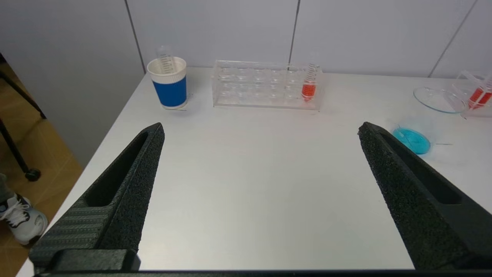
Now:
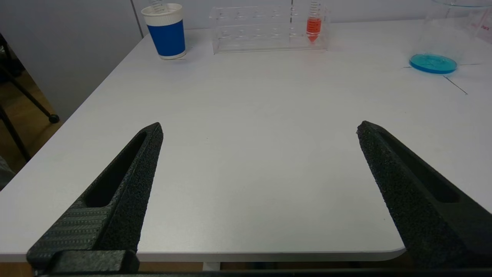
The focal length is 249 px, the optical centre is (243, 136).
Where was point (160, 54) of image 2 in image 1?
[162, 104]
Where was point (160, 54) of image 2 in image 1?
[163, 104]
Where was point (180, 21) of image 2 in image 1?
[184, 78]
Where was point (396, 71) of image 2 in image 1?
hidden
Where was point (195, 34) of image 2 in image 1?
[197, 75]
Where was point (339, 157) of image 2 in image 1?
[319, 250]
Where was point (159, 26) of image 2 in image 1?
[164, 84]
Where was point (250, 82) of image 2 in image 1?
[246, 149]
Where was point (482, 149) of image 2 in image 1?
hidden
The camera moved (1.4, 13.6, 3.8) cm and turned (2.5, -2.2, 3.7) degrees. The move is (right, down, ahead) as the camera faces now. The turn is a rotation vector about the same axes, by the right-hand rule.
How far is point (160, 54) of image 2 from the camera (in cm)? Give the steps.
In image 1: (162, 104)
Lens distortion: small
Without the rotation = (162, 104) rotated by (-2.5, 2.2, -3.7) degrees = (171, 120)
Disparity in y = 120 − 54 = 66 px
Pixels from centre = 120 − 136 = -16 px
Depth = (focal length × move down − pixels from centre × move ahead) / disparity = (249 × 13.6 − (-16) × 3.8) / 66 = (3386.4 − (-60.8)) / 66 = 3447.2 / 66 = 52.2 cm
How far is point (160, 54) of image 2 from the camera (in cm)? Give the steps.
In image 1: (163, 104)
Lens distortion: small
Without the rotation = (163, 104) rotated by (-2.5, 2.2, -3.7) degrees = (172, 120)
Disparity in y = 120 − 54 = 66 px
Pixels from centre = 120 − 136 = -16 px
Depth = (focal length × move down − pixels from centre × move ahead) / disparity = (249 × 13.6 − (-16) × 3.8) / 66 = (3386.4 − (-60.8)) / 66 = 3447.2 / 66 = 52.2 cm
